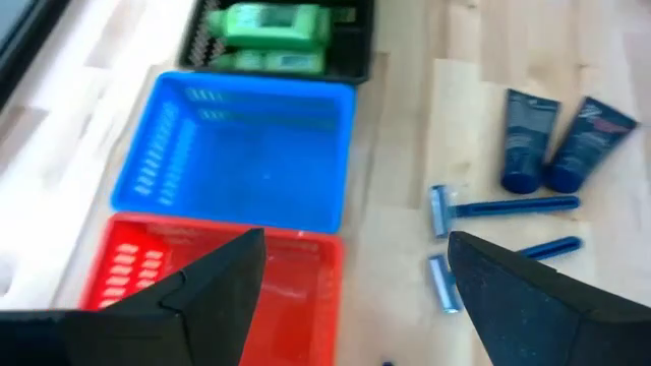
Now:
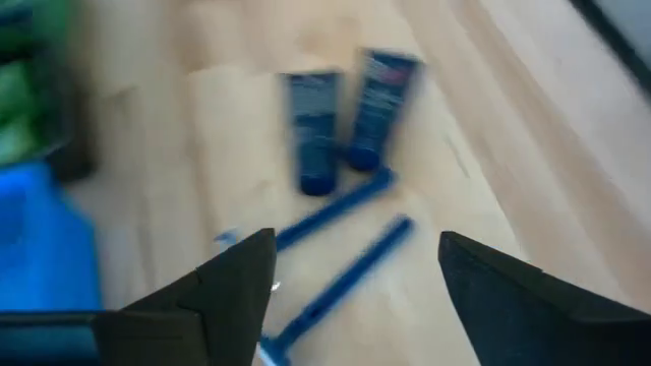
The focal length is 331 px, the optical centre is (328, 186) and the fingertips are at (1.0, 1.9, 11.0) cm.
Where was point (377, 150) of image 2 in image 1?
[579, 177]
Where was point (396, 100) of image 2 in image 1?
[604, 144]
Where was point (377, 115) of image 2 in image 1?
[586, 150]
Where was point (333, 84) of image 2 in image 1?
[554, 113]
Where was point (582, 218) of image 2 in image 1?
out of view
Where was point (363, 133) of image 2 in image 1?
[569, 159]
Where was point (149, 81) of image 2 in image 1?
[400, 52]
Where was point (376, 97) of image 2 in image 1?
[589, 136]
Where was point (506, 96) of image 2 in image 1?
out of view
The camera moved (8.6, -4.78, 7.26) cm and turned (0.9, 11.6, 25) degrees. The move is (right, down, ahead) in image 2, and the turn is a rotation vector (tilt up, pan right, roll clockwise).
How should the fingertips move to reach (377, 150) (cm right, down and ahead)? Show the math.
In image 1: (579, 177)
Lens distortion: small
Without the rotation = (579, 177) rotated by (-0.9, -11.6, -25) degrees = (466, 103)
Parallax in x = 466 - 377 = 89 px
Pixels from centre = 466 - 328 = 138 px
Depth = (focal length × move right - pixels from centre × move ahead) / parallax = (331 × 8.6 - 138 × 7.26) / 89 = (2846.6 - 1001.88) / 89 = 1844.72 / 89 = 20.7 cm
Right of the camera = (x - centre x) × depth / focal length = (377 - 328) × 20.7 / 331 = 3.1 cm
Down from the camera = (y - centre y) × depth / focal length = (150 - 186) × 20.7 / 331 = -2.3 cm
Offset = (right, down, depth) - fingertips = (3.1, -2.3, 20.7) - (1.0, 1.9, 11.0) = (2.1, -4.2, 9.7) cm
Between the fingers? no
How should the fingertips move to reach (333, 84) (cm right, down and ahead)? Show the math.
In image 1: (554, 113)
Lens distortion: small
Without the rotation = (554, 113) rotated by (-0.9, -11.6, -25) degrees = (424, 59)
Parallax in x = 424 - 333 = 91 px
Pixels from centre = 424 - 328 = 96 px
Depth = (focal length × move right - pixels from centre × move ahead) / parallax = (331 × 8.6 - 96 × 7.26) / 91 = (2846.6 - 696.96) / 91 = 2149.64 / 91 = 23.6 cm
Right of the camera = (x - centre x) × depth / focal length = (333 - 328) × 23.6 / 331 = 0.4 cm
Down from the camera = (y - centre y) × depth / focal length = (84 - 186) × 23.6 / 331 = -7.3 cm
Offset = (right, down, depth) - fingertips = (0.4, -7.3, 23.6) - (1.0, 1.9, 11.0) = (-0.6, -9.2, 12.6) cm
Between the fingers? no
